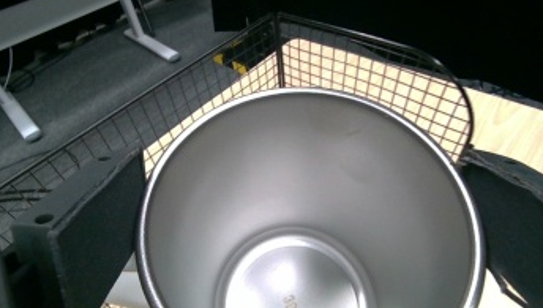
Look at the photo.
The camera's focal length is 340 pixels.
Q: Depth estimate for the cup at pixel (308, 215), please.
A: 4.7 inches.
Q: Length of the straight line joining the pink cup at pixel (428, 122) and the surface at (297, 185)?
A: Not in the image.
